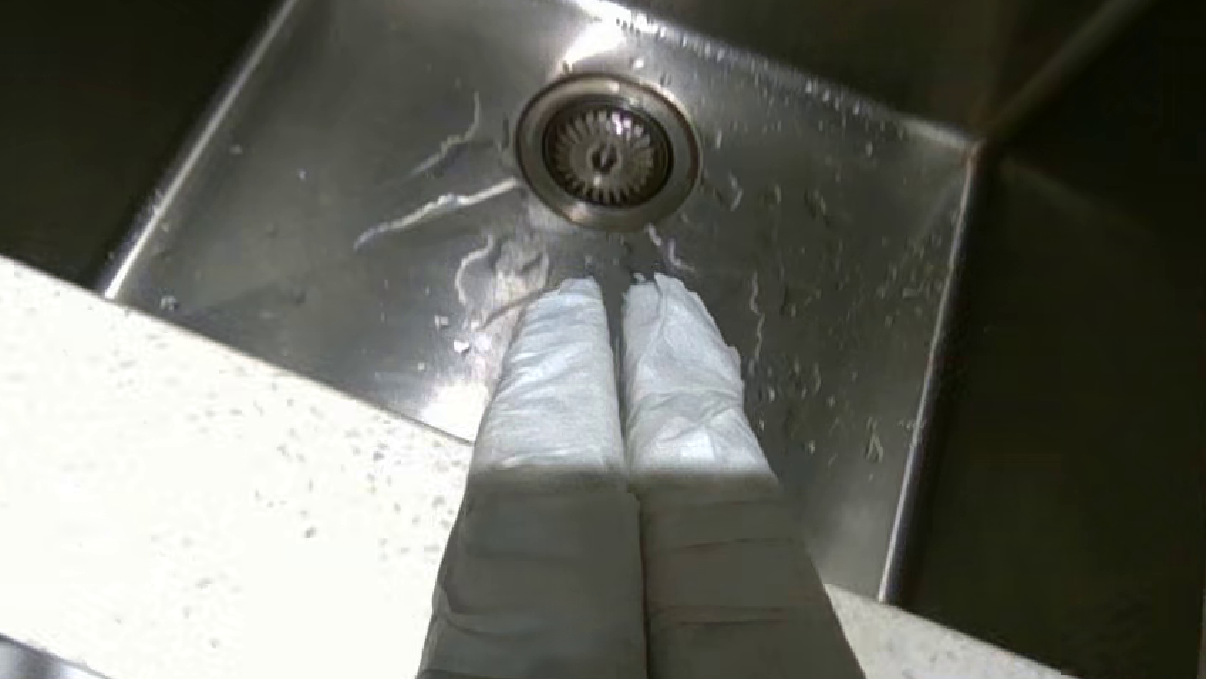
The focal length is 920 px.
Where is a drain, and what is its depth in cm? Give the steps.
Location: (606, 151)
Edges: (516, 142), (697, 161)
Span in the image = √((697 − 516)² + (161 − 142)²) = 182 px
Actual span ≈ 11.9 cm
Distance from the camera = focal length × actual span ÷ span in the image = 920 × 11.9 ÷ 182 = 60.2 cm
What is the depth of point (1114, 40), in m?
0.504
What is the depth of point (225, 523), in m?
0.260
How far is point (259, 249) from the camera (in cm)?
54.8
